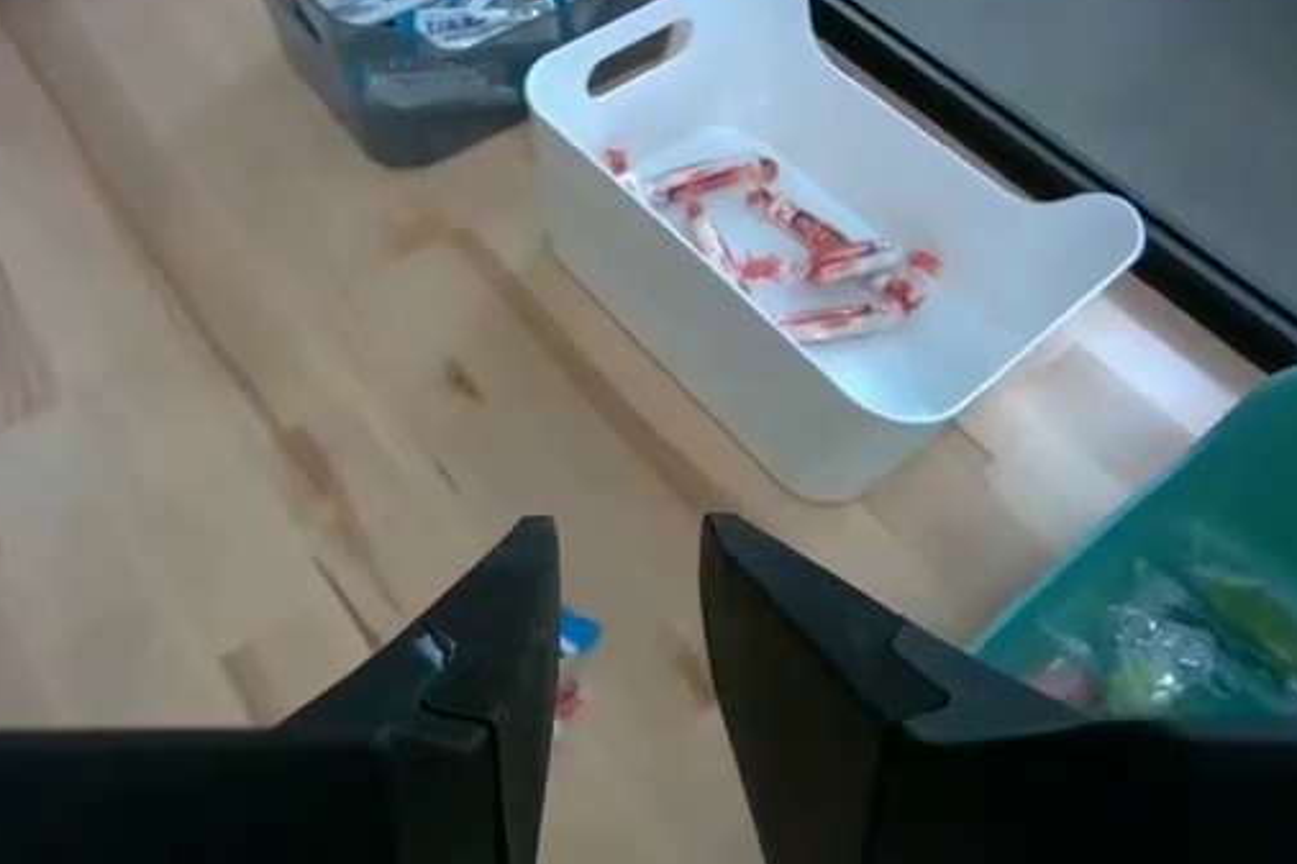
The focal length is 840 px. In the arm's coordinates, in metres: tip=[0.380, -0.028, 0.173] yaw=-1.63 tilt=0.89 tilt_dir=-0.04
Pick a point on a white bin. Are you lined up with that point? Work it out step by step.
White bin: pixel (826, 408)
Where the gripper would land if lowered vertically: (612, 764)
Error right in the picture: about 0.066 m
Error up in the picture: about 0.091 m
Picture right, in the arm's axes = (cos(yaw), sin(yaw)) = (cos(-1.63), sin(-1.63)) = (-0.059, -0.998)
Picture up, in the arm's axes = (-sin(yaw), cos(yaw)) = (0.998, -0.059)
Move = error right * picture right + error up * picture up = 0.066 * (-0.059, -0.998) + 0.091 * (0.998, -0.059) = (0.087, -0.071) m
Goal = tip + move = (0.380, -0.028) + (0.087, -0.071) = (0.467, -0.099) m
Distance to move = sqrt(0.087^2 + (-0.071)^2) = 0.112 m
Lined up (within 0.02 m)? 0.112 >= 0.02, so no
